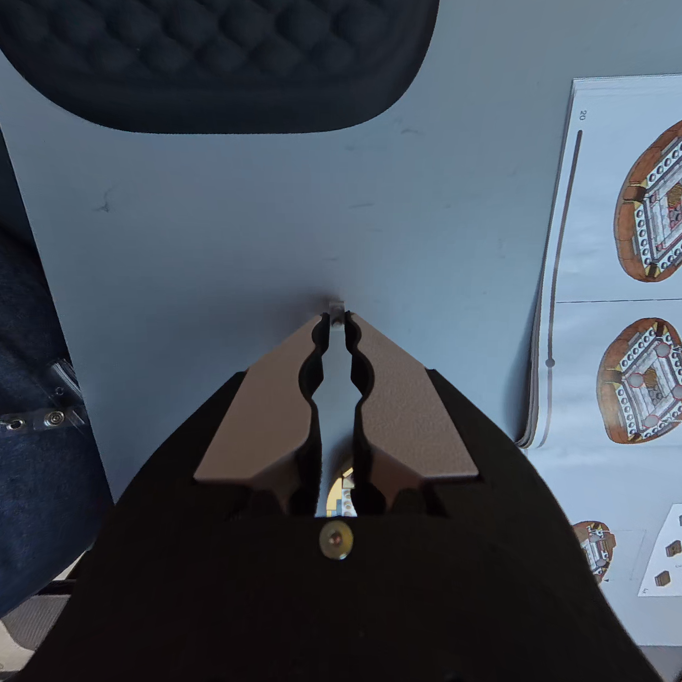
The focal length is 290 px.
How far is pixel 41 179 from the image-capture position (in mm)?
143

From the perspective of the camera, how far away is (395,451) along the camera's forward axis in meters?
0.069

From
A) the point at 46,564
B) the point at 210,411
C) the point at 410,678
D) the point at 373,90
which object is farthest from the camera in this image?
the point at 46,564

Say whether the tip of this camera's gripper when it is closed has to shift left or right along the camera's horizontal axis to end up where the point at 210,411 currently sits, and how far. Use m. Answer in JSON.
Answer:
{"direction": "left", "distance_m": 0.035}

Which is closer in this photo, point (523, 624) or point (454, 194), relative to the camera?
point (523, 624)

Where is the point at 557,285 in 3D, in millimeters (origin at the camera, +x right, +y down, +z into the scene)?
(117, -30, 155)

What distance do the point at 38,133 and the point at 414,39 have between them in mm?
178

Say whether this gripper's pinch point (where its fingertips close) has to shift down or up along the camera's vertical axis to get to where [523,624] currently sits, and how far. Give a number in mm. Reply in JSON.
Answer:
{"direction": "down", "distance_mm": 54}

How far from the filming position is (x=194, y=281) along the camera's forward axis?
0.157 meters

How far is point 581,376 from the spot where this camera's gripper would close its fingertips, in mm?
139

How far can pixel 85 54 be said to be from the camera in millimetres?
113

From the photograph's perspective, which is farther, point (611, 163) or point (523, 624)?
point (611, 163)

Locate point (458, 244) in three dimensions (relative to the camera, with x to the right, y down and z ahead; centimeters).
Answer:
(6.2, -5.1, 15.1)

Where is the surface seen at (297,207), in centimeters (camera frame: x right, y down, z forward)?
(-2.3, -6.8, 14.7)

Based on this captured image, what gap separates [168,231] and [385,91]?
0.124m

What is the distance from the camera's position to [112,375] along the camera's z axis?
173mm

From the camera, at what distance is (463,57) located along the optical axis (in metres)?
0.129

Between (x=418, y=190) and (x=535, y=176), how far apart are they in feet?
0.189

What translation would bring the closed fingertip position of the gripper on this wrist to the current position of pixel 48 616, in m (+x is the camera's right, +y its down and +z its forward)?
(-0.327, 0.324, 0.169)

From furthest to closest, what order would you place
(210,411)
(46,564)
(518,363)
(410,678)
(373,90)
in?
(46,564)
(518,363)
(373,90)
(210,411)
(410,678)

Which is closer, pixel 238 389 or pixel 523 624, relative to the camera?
pixel 523 624

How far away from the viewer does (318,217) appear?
148mm

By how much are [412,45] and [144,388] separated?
21.9 centimetres

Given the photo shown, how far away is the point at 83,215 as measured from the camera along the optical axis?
14.8 centimetres

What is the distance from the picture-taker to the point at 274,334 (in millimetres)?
166

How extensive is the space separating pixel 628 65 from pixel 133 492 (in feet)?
0.802

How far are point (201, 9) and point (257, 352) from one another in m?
0.147
